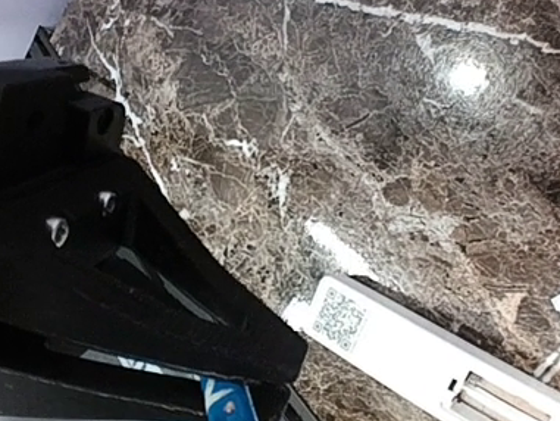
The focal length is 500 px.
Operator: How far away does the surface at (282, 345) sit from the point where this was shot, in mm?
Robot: It's roughly 114 millimeters from the lens.
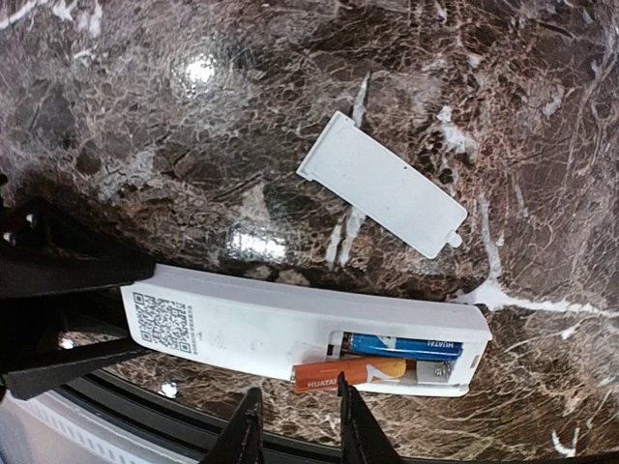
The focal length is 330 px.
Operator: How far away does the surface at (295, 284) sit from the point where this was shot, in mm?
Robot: It's roughly 134 millimeters from the lens.
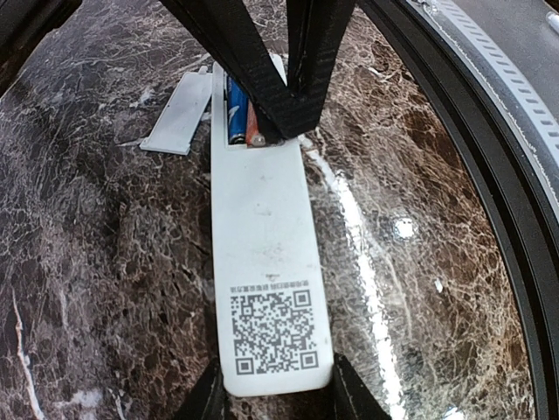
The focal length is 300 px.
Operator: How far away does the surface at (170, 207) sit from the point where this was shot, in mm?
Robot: It's roughly 128 millimeters from the lens.
